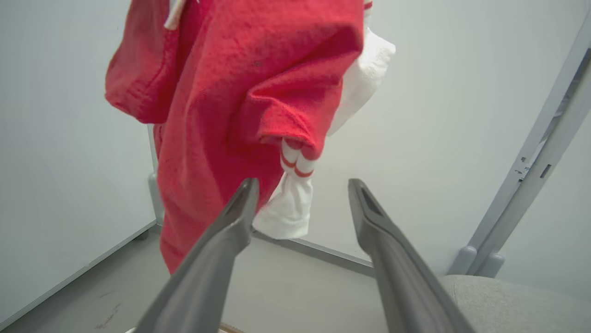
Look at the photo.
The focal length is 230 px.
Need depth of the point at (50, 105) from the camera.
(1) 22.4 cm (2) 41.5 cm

2

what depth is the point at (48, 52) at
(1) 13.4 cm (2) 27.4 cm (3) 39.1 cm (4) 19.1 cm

3

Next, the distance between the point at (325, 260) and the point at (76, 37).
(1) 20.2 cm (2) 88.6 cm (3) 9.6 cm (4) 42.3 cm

2

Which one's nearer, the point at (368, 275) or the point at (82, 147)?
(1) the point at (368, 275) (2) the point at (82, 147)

2

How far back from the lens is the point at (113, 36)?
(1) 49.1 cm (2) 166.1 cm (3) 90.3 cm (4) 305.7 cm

1

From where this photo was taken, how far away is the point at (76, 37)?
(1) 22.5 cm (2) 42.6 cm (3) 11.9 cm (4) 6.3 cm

2

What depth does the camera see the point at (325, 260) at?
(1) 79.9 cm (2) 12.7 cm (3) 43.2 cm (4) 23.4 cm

1

